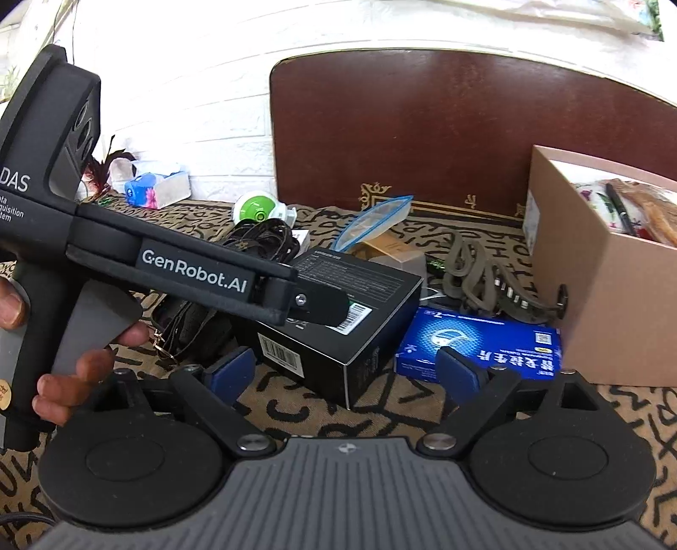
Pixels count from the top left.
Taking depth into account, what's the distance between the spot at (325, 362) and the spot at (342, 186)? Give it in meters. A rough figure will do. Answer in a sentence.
Going straight from the spot at (325, 362) to the spot at (342, 186) covers 0.36 m.
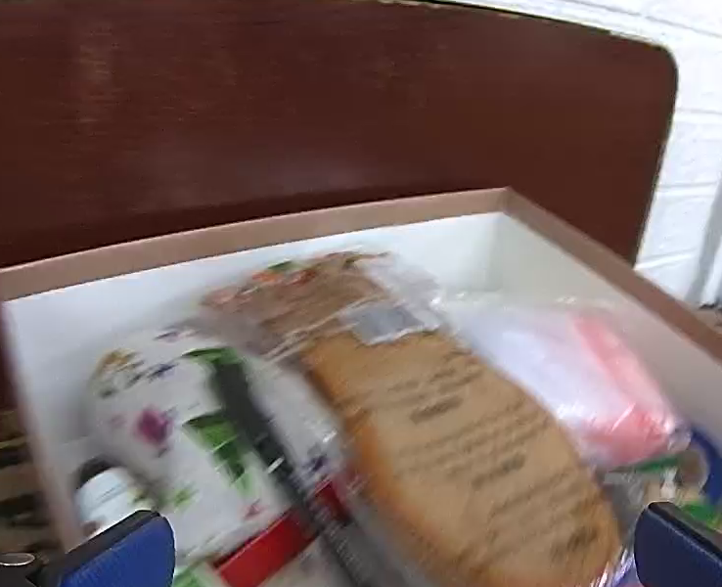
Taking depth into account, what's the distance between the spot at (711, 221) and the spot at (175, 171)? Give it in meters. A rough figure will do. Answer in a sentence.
Going straight from the spot at (711, 221) to the spot at (175, 171) covers 0.57 m.
